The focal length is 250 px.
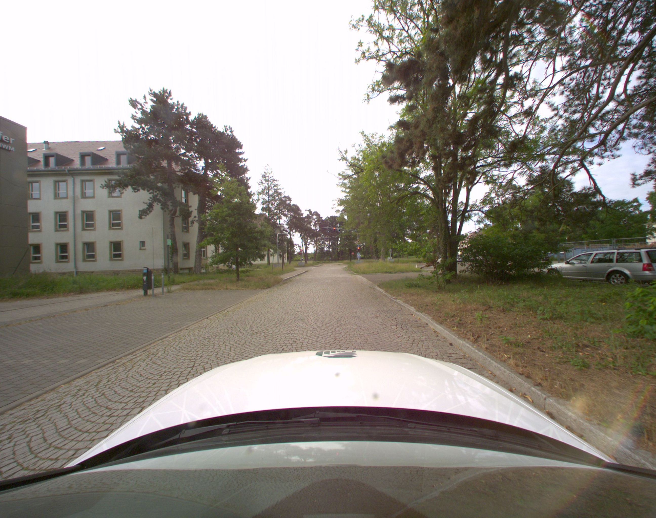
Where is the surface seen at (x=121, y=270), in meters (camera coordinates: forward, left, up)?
(27.13, 23.36, -1.41)

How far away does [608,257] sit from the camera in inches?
383

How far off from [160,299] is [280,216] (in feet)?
158

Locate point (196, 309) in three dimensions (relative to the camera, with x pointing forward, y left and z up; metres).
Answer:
(8.90, 4.94, -1.85)

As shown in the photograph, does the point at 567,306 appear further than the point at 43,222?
No

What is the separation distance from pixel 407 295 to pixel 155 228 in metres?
29.1

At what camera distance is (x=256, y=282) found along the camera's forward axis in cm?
1532

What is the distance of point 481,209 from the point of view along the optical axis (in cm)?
1277

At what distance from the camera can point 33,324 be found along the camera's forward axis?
6.89m

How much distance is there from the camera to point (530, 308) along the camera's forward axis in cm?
517

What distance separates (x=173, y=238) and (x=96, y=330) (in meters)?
21.1

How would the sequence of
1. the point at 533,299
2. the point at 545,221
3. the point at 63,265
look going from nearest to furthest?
1. the point at 533,299
2. the point at 545,221
3. the point at 63,265

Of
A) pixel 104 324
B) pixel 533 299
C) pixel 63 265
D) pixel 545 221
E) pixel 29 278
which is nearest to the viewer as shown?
pixel 533 299

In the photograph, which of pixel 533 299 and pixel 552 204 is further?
pixel 552 204

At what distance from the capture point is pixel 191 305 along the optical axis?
31.3ft

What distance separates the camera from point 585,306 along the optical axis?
445 centimetres

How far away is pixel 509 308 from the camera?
5.41m

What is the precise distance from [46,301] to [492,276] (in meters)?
19.5

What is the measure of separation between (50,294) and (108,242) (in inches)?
752

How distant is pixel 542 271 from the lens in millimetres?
10818

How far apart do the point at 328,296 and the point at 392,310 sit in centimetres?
362

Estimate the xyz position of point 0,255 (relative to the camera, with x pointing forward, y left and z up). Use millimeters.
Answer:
(13931, 18855, 121)
